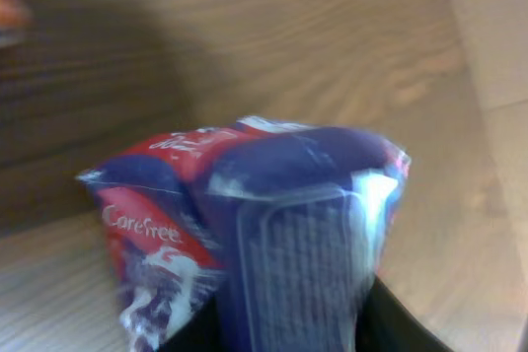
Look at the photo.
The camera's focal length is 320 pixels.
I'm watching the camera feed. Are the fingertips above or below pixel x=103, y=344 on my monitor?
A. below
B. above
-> B
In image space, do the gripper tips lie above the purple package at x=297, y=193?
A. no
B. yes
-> A
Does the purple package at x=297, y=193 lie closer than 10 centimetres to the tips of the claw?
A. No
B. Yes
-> B
